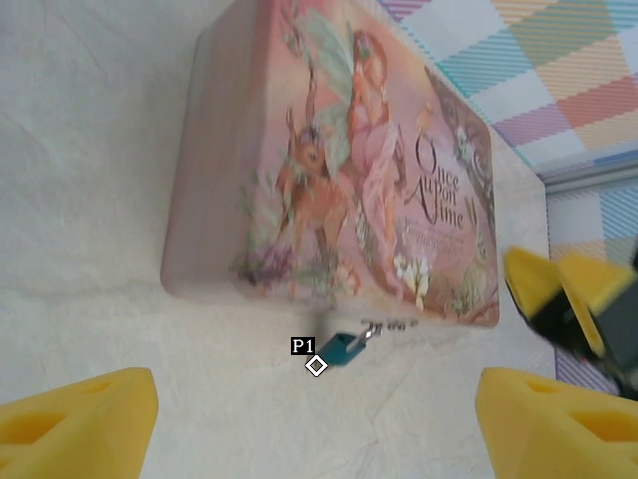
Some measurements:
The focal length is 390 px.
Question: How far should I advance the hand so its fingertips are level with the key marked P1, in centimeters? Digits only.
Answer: 14.6

